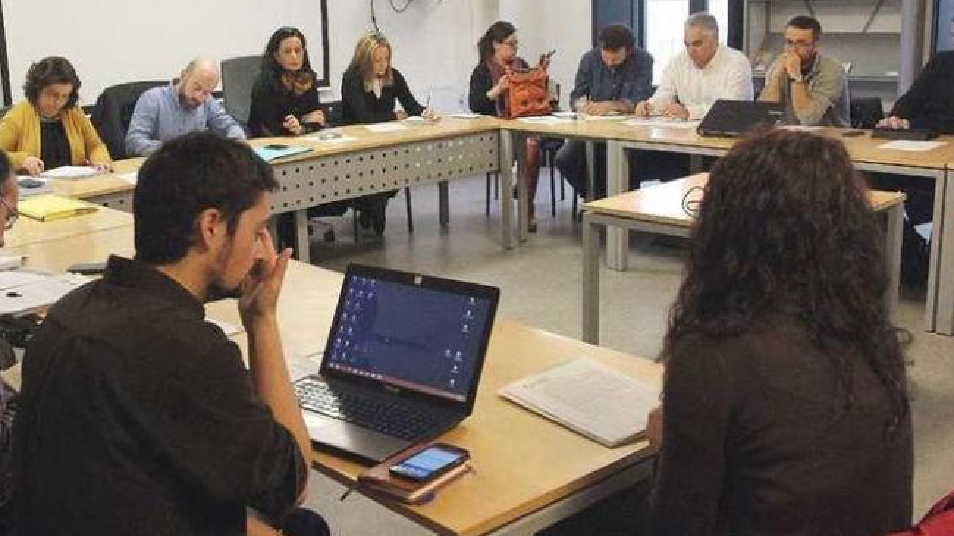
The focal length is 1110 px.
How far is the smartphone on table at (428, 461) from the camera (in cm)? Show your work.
Opposite edges: (396, 478), (461, 448)
Actual span ~ 10.8 cm
Span in pixels = sqrt((461 - 396)**2 + (478 - 448)**2) = 72 px
Depth = focal length * actual span / span in pixels = 1110 * 10.8 / 72 = 166.5 cm
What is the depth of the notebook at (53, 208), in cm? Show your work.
Opposite edges: (22, 216), (94, 204)
Actual span ~ 25.3 cm
Span in pixels = sqrt((94 - 22)**2 + (216 - 204)**2) = 73 px
Depth = focal length * actual span / span in pixels = 1110 * 25.3 / 73 = 384.7 cm
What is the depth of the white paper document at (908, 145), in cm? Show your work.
Opposite edges: (878, 145), (942, 145)
Actual span ~ 24.8 cm
Span in pixels = 942 - 878 = 64 px
Depth = focal length * actual span / span in pixels = 1110 * 24.8 / 64 = 430.1 cm
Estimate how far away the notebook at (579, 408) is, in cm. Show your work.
Opposite edges: (508, 383), (643, 438)
Actual span ~ 25.1 cm
Span in pixels = sqrt((643 - 508)**2 + (438 - 383)**2) = 146 px
Depth = focal length * actual span / span in pixels = 1110 * 25.1 / 146 = 190.8 cm
